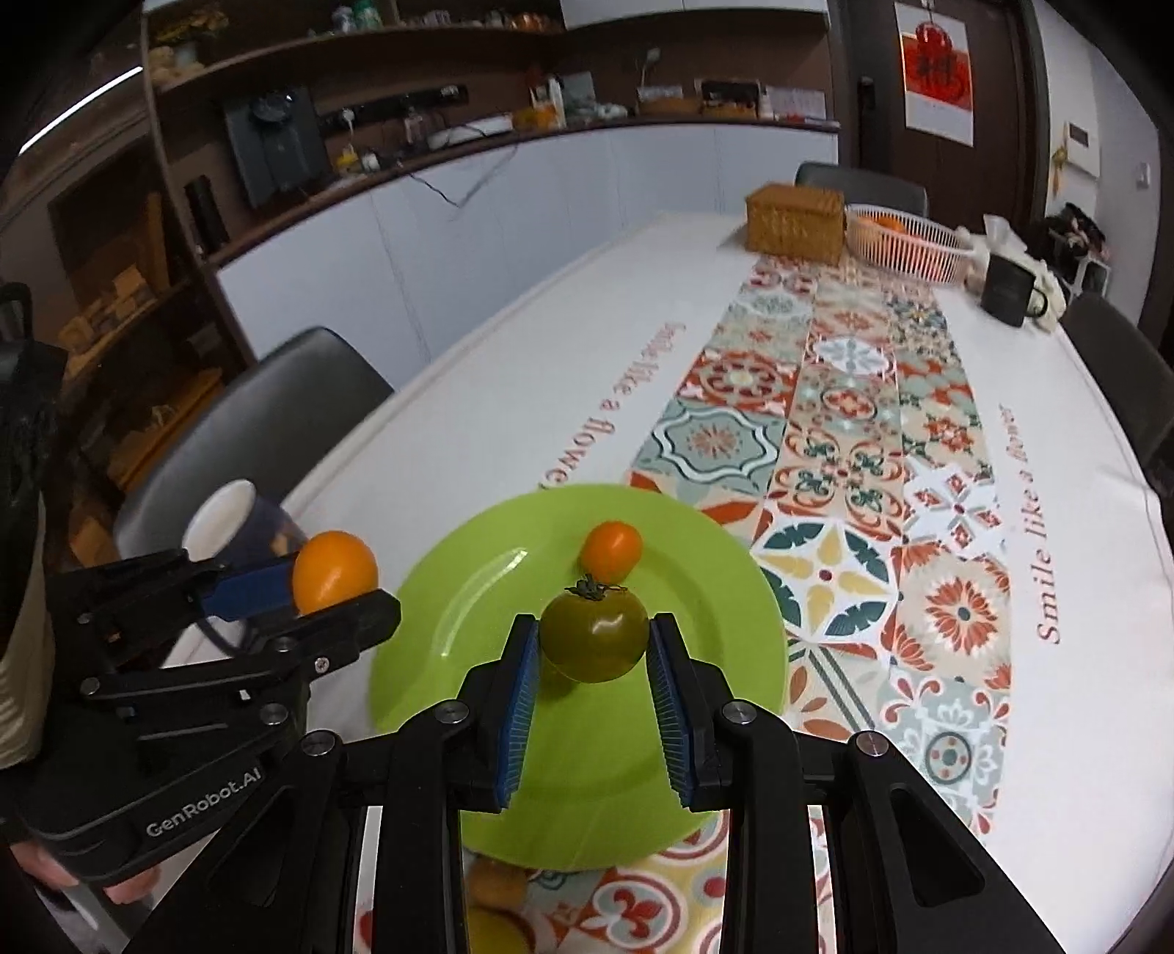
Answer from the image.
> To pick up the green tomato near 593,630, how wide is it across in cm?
2.8
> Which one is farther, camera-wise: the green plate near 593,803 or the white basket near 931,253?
white basket
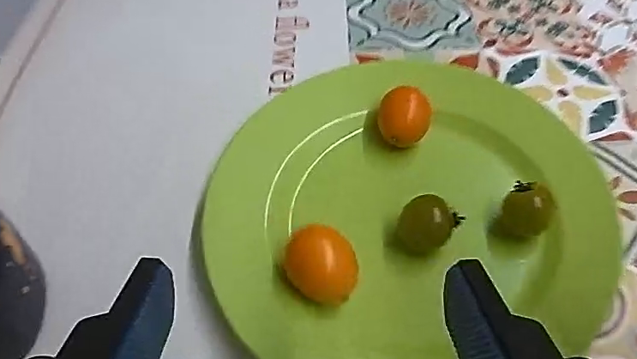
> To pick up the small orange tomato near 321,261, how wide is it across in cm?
3.6
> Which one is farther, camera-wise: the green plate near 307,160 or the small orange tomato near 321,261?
green plate
